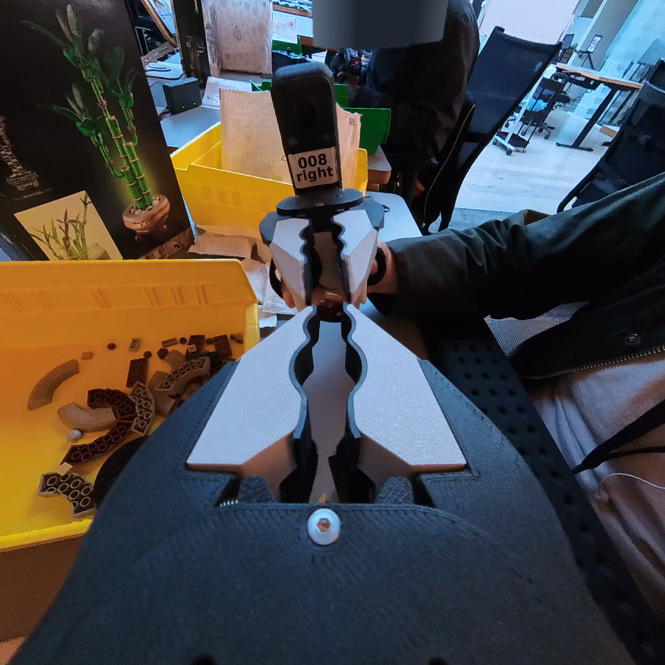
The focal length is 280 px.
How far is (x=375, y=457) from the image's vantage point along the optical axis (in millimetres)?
68

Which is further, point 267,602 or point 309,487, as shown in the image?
point 309,487

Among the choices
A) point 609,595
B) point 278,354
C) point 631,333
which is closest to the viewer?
point 278,354

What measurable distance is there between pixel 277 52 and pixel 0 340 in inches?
44.38

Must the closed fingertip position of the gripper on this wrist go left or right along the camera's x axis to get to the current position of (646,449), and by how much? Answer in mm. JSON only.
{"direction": "right", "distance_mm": 290}

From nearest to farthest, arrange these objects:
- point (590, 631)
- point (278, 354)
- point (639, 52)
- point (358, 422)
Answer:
point (590, 631), point (358, 422), point (278, 354), point (639, 52)

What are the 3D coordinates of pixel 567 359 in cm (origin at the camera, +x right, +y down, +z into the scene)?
(29.0, 3.3, 34.3)

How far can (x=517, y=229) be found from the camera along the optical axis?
36.5 cm

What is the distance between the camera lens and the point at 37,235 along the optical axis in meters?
0.271

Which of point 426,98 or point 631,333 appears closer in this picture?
point 631,333

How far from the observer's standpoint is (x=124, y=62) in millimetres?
277

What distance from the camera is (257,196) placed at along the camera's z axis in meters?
0.420

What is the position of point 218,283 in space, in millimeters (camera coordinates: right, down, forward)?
(-118, -51, 290)

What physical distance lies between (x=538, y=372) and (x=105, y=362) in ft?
1.740

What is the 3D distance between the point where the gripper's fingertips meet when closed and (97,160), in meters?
0.323

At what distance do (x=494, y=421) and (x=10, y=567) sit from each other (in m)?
0.414

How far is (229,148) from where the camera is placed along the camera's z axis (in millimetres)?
505

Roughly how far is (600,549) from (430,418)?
29.9 cm

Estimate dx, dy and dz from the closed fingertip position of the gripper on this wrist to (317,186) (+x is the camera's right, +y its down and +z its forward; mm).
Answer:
(-13, -117, 97)

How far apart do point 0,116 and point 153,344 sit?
0.218 metres

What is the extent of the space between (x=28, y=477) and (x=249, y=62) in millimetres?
1499

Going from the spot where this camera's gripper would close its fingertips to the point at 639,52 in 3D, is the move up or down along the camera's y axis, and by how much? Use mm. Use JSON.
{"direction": "up", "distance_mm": 3725}

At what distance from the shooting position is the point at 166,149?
34.7 centimetres

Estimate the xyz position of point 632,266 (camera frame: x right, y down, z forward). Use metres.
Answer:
(0.319, -0.070, 0.296)

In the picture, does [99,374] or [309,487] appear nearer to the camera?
[309,487]

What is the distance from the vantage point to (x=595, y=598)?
21.2 cm

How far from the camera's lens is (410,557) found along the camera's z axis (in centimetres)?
4.6
